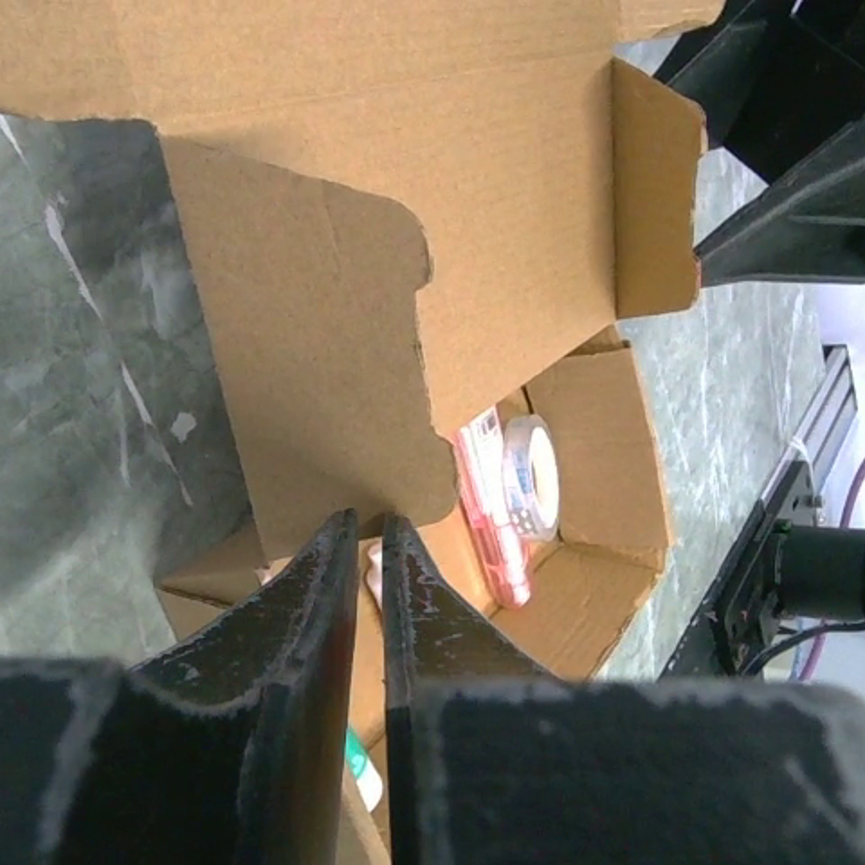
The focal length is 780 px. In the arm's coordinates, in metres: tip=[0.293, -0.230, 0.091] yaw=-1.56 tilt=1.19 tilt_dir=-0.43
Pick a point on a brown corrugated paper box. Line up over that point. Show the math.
Brown corrugated paper box: pixel (433, 166)
Spot straight below the gripper: (155, 525)
Offset right in the picture ≈ 0.034 m
Offset up in the picture ≈ 0.090 m
Picture right, in the arm's axes = (cos(yaw), sin(yaw)) = (cos(-1.56), sin(-1.56)) = (0.011, -1.000)
Picture up, in the arm's axes = (-sin(yaw), cos(yaw)) = (1.000, 0.011)
Move = offset right × picture right + offset up × picture up = 0.034 × (0.011, -1.000) + 0.090 × (1.000, 0.011) = (0.090, -0.033) m
Goal = tip + move = (0.293, -0.230) + (0.090, -0.033) = (0.383, -0.263) m
Distance to move = √(0.090² + (-0.033)²) = 0.096 m
Lined up before the move (within 0.02 m)? 0.096 ≥ 0.02, so no
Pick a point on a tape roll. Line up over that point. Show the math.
Tape roll: pixel (528, 440)
Spot straight below the gripper: (155, 525)
Offset right in the picture ≈ 0.146 m
Offset up in the picture ≈ 0.034 m
Picture right, in the arm's axes = (cos(yaw), sin(yaw)) = (cos(-1.56), sin(-1.56)) = (0.011, -1.000)
Picture up, in the arm's axes = (-sin(yaw), cos(yaw)) = (1.000, 0.011)
Move = offset right × picture right + offset up × picture up = 0.146 × (0.011, -1.000) + 0.034 × (1.000, 0.011) = (0.036, -0.146) m
Goal = tip + move = (0.293, -0.230) + (0.036, -0.146) = (0.329, -0.376) m
Distance to move = √(0.036² + (-0.146)²) = 0.150 m
Lined up before the move (within 0.02 m)? 0.150 ≥ 0.02, so no
